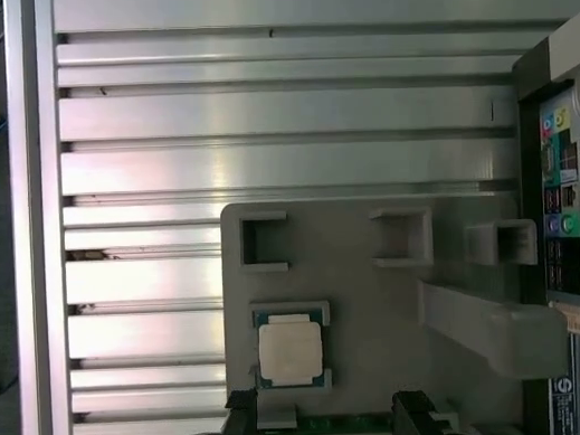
The surface at column 176, row 155 sits 32.7 cm from the camera.
Measured from the camera, the surface at column 73, row 129 is 32.7 cm away.
The camera's distance to the surface at column 148, row 13 comes out to 33.1 cm.
The camera's distance to the surface at column 183, row 46 comes out to 33.1 cm.
Seen from the camera, the surface at column 32, row 167 lies at a depth of 32.6 cm.
